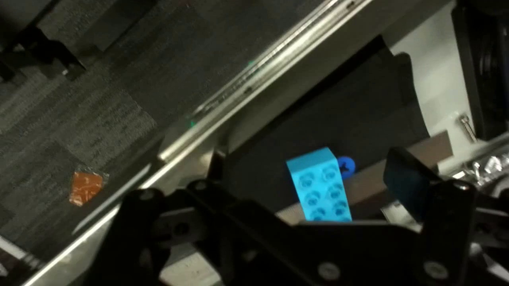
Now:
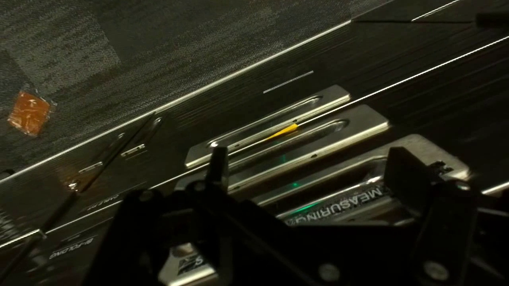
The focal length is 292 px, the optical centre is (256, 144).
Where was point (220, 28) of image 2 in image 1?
[236, 69]
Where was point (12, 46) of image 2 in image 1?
[60, 136]
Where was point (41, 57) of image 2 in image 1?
[86, 138]
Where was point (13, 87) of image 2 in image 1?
[68, 171]
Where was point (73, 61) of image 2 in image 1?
[115, 134]
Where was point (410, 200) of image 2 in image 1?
on the gripper
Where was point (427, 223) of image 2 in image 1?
on the gripper
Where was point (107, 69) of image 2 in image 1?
[146, 132]
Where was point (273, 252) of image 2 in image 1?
on the gripper
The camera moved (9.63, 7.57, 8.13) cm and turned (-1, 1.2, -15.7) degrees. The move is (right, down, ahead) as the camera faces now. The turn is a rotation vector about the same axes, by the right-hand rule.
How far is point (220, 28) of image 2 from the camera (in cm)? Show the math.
Match in image 1: (236, 69)
Lens distortion: small
With the camera's turn undone = (236, 69) rotated by (1, -1.2, 15.7) degrees = (252, 60)
Disparity in x = 252 - 220 = 32 px
Pixels from centre = 252 - 256 = -4 px
Depth = (focal length * move right - pixels from centre * move ahead) / disparity = (292 * 9.63 - (-4) * 8.13) / 32 = (2811.96 - (-32.52)) / 32 = 2844.48 / 32 = 88.9 cm
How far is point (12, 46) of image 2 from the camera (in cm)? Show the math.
Match in image 1: (60, 136)
Lens distortion: small
With the camera's turn undone = (60, 136) rotated by (1, -1.2, 15.7) degrees = (61, 76)
Disparity in x = 61 - 12 = 49 px
Pixels from centre = 61 - 256 = -195 px
Depth = (focal length * move right - pixels from centre * move ahead) / disparity = (292 * 9.63 - (-195) * 8.13) / 49 = (2811.96 - (-1585.35)) / 49 = 4397.31 / 49 = 89.7 cm
